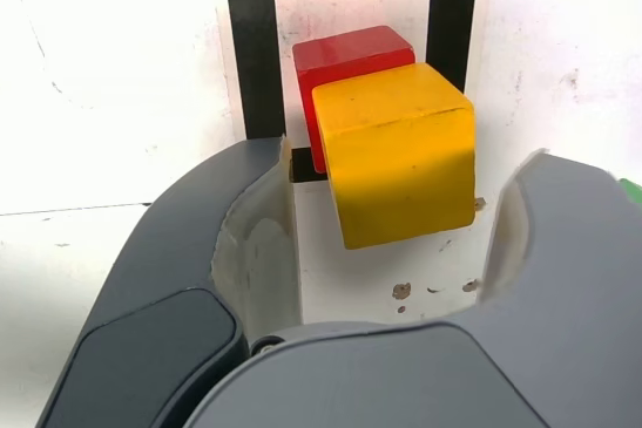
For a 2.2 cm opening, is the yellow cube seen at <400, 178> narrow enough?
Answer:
No.
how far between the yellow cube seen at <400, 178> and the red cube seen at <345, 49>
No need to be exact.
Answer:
6 cm.
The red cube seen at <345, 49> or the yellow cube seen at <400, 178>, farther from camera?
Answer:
The red cube.
